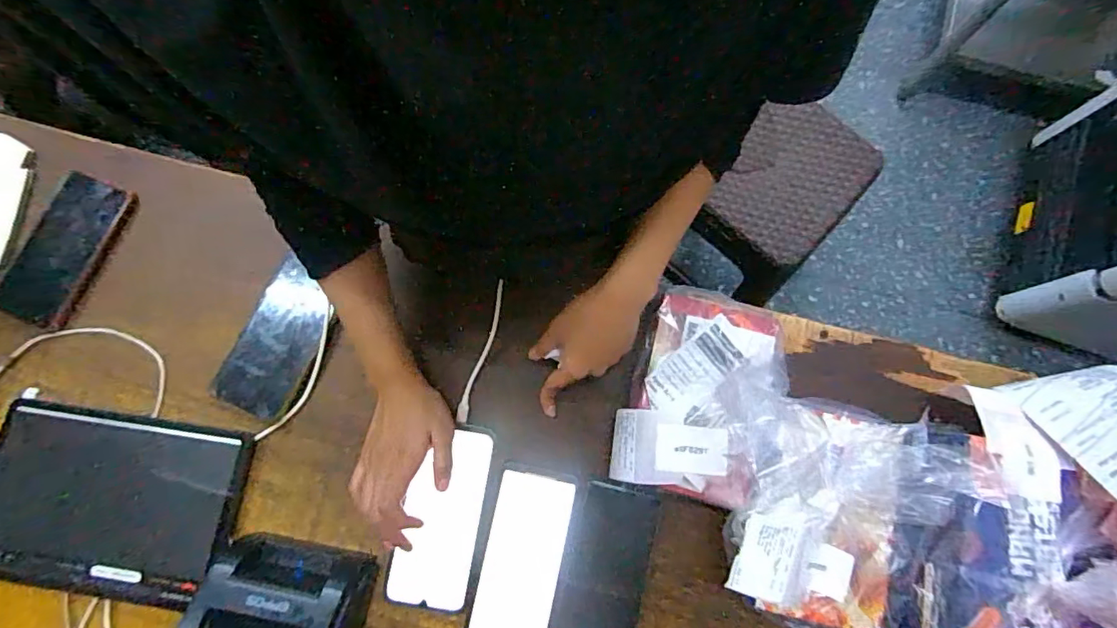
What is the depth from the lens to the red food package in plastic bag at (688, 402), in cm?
48.6
